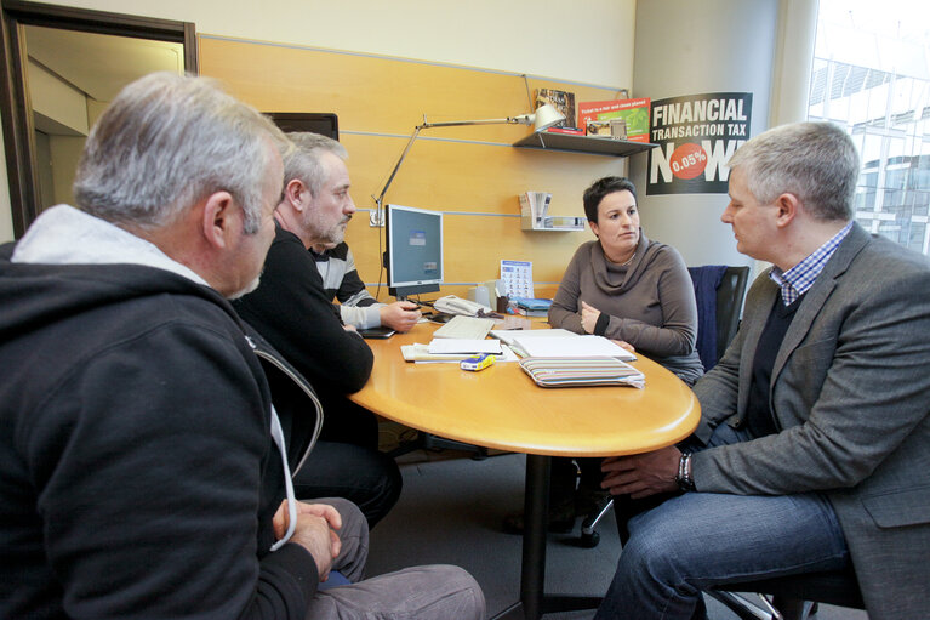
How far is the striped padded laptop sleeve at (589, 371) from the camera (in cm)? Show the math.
Edge pixels: (525, 373), (642, 373)
Physical size across the view ~ 28.5 cm
Size in pixels = 642 - 525 = 117 px
Focal length ~ 450 px
Depth = focal length * physical size / size in pixels = 450 * 28.5 / 117 = 109.6 cm
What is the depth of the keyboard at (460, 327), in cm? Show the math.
Edge pixels: (440, 326), (492, 328)
Physical size across the view ~ 19.3 cm
Size in pixels = sqrt((492 - 440)**2 + (328 - 326)**2) = 52 px
Depth = focal length * physical size / size in pixels = 450 * 19.3 / 52 = 167.0 cm
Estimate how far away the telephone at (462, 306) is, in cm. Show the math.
Edge pixels: (435, 300), (488, 313)
Physical size across the view ~ 26.6 cm
Size in pixels = sqrt((488 - 435)**2 + (313 - 300)**2) = 55 px
Depth = focal length * physical size / size in pixels = 450 * 26.6 / 55 = 217.6 cm
